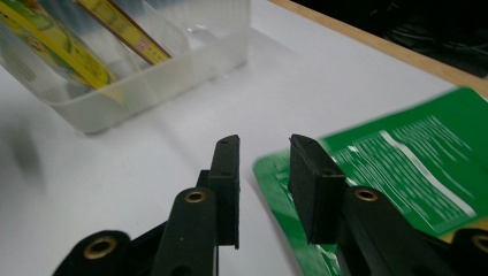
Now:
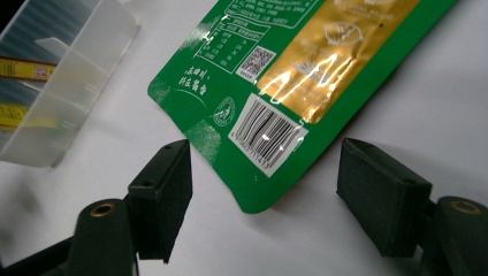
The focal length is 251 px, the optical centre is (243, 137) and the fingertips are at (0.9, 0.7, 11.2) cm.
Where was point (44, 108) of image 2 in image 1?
[127, 85]
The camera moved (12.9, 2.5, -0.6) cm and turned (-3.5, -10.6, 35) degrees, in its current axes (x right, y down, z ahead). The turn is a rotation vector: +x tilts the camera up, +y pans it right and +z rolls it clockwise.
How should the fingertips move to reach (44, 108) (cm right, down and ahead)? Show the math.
In image 1: (127, 85)
Lens distortion: small
With the camera's turn undone = (127, 85) rotated by (3.5, 10.6, -35) degrees = (164, 132)
Shift in x = 164 - 44 = 120 px
Pixels from centre = 164 - 243 = -79 px
Depth = (focal length * move right - pixels from centre * move ahead) / shift = (251 * 12.9 - (-79) * (-0.6)) / 120 = (3237.9 - 47.4) / 120 = 3190.5 / 120 = 26.6 cm
Right of the camera: about -21.4 cm
Down from the camera: about -3.1 cm
Offset = (right, down, depth) - fingertips = (-21.4, -3.1, 26.6) - (0.9, 0.7, 11.2) = (-22.3, -3.8, 15.4) cm
Would closing now pinch that exact spot? no
